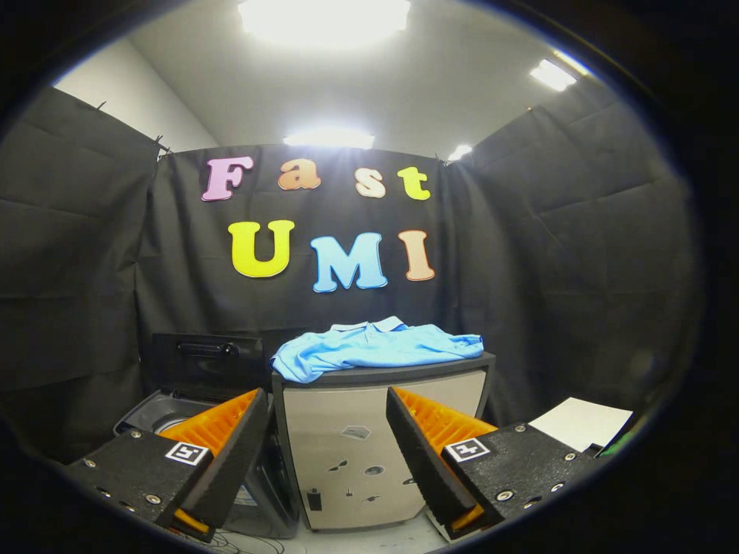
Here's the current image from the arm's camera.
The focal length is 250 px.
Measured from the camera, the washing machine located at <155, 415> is thirty-six centimetres away.
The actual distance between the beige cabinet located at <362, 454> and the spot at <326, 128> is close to three hundred thirty centimetres.
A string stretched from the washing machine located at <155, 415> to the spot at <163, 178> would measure one hundred thirty-one centimetres.
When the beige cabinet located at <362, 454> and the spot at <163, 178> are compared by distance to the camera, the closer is the beige cabinet located at <362, 454>.
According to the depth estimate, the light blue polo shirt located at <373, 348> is forty-six centimetres from the camera.
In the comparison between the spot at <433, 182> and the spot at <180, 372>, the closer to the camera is the spot at <180, 372>.
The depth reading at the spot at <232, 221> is one hundred five centimetres.
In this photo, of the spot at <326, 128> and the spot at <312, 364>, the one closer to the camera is the spot at <312, 364>.
